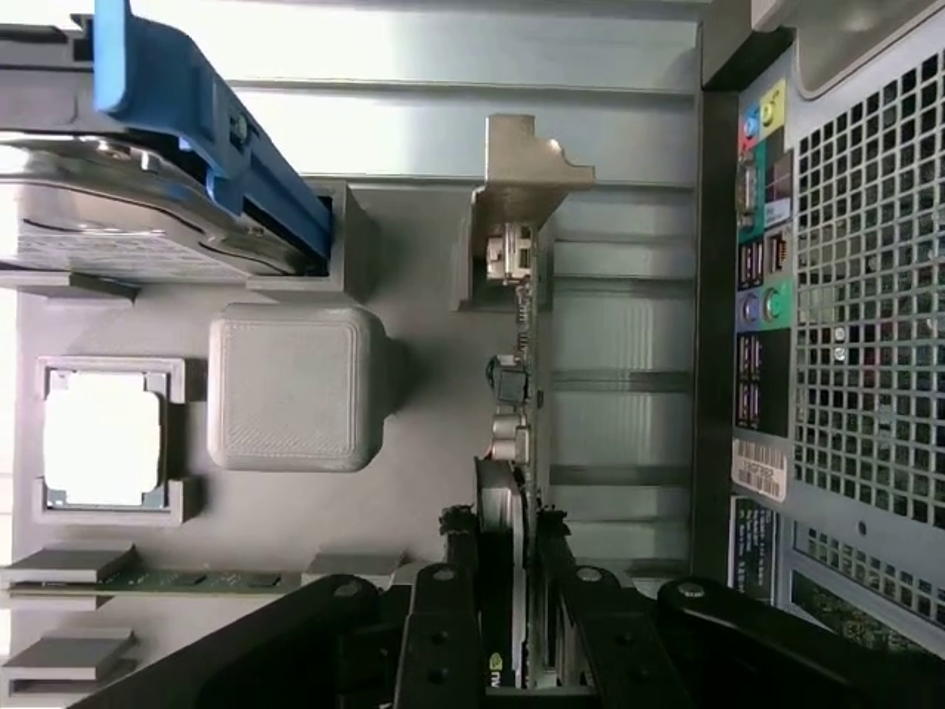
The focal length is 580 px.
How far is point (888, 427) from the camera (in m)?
0.15
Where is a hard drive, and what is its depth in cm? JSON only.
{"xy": [102, 222], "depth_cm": 12.4}
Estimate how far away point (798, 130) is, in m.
0.19
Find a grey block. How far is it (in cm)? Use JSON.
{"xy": [287, 387], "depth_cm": 9.6}
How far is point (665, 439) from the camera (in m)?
0.24
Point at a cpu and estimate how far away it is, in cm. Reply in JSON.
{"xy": [99, 436], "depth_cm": 21.7}
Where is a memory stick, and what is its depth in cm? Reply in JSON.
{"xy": [149, 579], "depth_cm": 21.8}
